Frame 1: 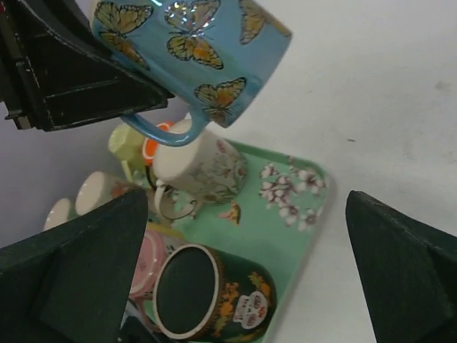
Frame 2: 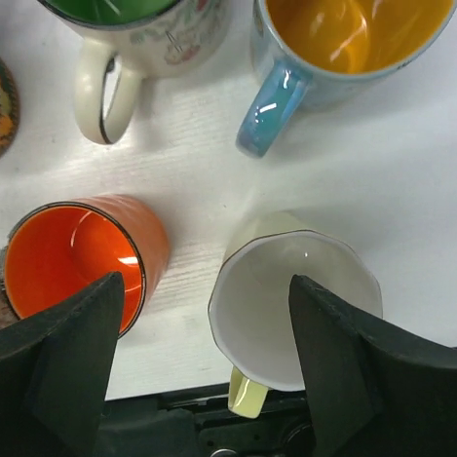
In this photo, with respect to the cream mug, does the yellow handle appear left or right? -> right
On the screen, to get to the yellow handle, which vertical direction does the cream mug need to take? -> down
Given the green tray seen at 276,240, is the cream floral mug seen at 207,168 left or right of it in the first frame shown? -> left
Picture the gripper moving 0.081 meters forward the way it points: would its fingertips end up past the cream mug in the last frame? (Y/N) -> N
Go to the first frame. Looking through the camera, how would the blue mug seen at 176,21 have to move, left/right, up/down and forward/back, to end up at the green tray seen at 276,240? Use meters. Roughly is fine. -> 0.08 meters to the right / 0.19 meters down / 0.27 meters forward
